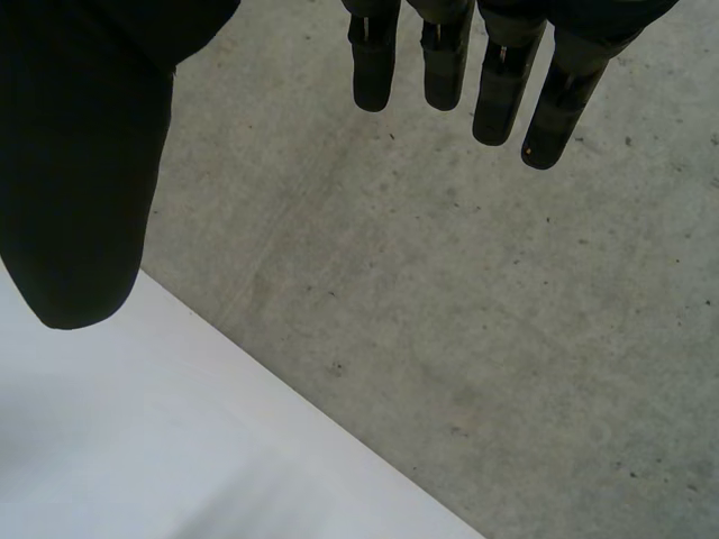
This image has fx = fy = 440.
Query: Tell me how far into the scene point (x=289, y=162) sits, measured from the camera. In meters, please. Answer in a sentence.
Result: From where the picture was taken, point (x=289, y=162) is about 0.727 meters away.
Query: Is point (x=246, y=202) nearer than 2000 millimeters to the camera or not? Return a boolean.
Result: True
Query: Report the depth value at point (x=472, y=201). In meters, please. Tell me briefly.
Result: Point (x=472, y=201) appears at a camera distance of 0.666 meters.
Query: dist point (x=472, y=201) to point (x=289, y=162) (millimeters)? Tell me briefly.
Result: Going straight from point (x=472, y=201) to point (x=289, y=162) covers 300 millimeters.
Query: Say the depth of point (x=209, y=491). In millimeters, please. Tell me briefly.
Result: Point (x=209, y=491) sits 420 millimeters from the camera.
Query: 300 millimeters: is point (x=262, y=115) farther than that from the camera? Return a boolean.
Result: True
